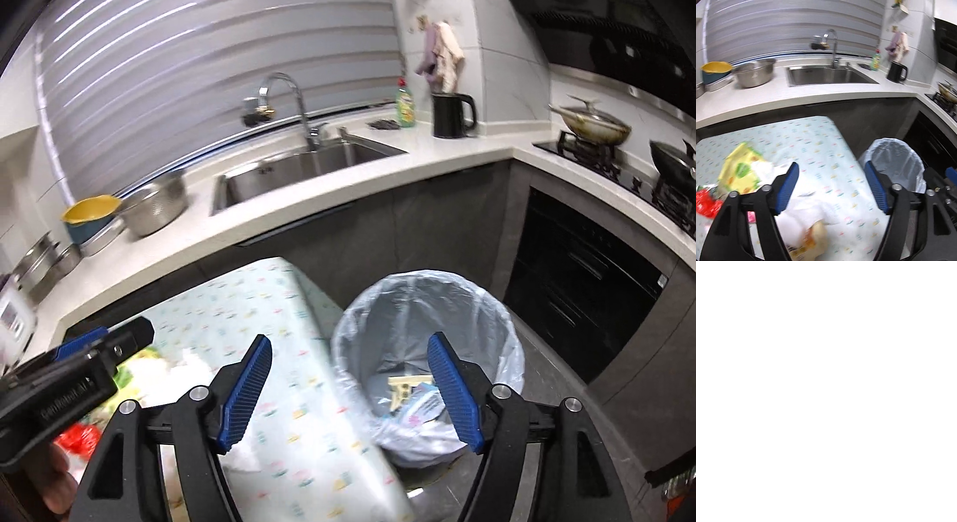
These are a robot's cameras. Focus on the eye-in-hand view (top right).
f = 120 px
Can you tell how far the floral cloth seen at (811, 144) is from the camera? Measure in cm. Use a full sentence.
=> The floral cloth seen at (811, 144) is at a depth of 39 cm.
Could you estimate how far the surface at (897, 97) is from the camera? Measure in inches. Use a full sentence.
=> Looking through the camera, the surface at (897, 97) is about 29 in away.
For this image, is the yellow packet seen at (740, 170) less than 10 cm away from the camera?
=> no
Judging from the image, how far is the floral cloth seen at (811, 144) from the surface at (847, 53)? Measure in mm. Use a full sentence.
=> In the real scene, the floral cloth seen at (811, 144) and the surface at (847, 53) are separated by 1021 mm, point to point.
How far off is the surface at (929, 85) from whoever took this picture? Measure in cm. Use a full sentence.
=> The camera is separated from the surface at (929, 85) by 101 cm.
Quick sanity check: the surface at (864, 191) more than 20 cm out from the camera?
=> yes
